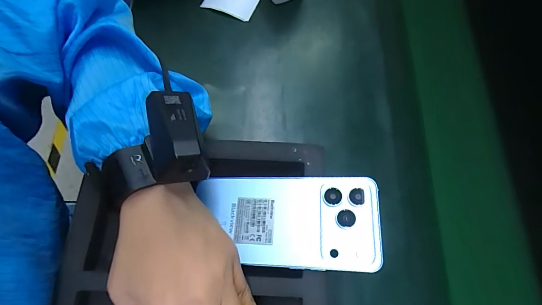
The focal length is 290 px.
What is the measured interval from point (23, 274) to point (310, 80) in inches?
13.68

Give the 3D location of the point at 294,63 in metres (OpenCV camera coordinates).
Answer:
(0.032, -0.122, 0.407)

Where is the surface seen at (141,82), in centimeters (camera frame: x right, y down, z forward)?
(-10.1, -5.4, 22.9)

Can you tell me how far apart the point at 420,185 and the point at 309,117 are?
0.520 feet

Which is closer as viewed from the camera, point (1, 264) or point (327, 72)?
point (1, 264)

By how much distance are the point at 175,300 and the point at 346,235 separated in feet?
0.447

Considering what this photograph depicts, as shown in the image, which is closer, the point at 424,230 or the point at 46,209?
the point at 46,209

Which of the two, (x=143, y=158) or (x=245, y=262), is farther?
(x=245, y=262)

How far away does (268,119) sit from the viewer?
0.359m

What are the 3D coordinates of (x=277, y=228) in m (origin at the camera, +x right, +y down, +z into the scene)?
(0.006, 0.066, 0.256)

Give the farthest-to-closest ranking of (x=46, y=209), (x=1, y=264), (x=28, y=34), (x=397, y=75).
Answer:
(x=397, y=75)
(x=46, y=209)
(x=28, y=34)
(x=1, y=264)

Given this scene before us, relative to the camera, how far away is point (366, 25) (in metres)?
0.403

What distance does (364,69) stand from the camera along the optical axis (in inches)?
15.64

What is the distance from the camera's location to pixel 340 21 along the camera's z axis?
1.323 ft

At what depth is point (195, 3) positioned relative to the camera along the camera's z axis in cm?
42.5

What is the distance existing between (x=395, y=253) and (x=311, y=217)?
125 millimetres

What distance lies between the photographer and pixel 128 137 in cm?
21.8

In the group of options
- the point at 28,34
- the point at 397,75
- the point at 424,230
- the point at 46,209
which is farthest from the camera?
the point at 397,75

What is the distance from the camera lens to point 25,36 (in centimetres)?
21.7

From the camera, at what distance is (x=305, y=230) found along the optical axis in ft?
0.821

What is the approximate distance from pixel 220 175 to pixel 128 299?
123 mm

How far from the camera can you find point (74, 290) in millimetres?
235

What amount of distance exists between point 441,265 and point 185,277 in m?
0.284
